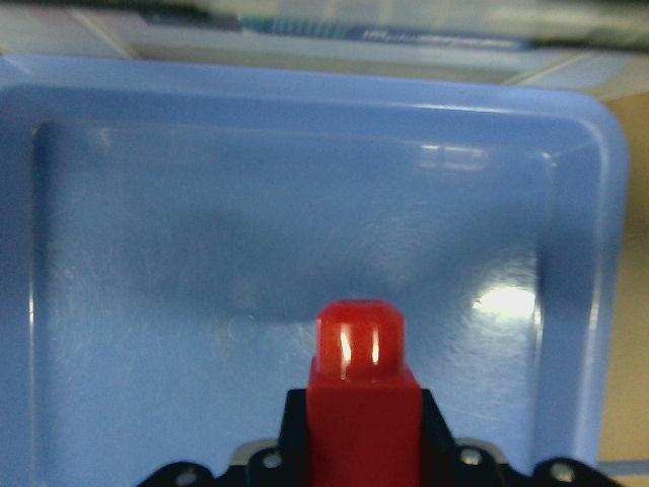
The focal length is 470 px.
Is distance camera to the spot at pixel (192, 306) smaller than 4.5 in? no
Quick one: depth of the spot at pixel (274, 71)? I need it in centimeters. 22.2 cm
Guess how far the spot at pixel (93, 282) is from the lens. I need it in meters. 0.255 m
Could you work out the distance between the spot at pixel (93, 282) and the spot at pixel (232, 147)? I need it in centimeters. 10.5 cm
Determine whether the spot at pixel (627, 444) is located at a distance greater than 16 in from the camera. no
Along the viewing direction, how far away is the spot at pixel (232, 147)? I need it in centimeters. 25.3 cm
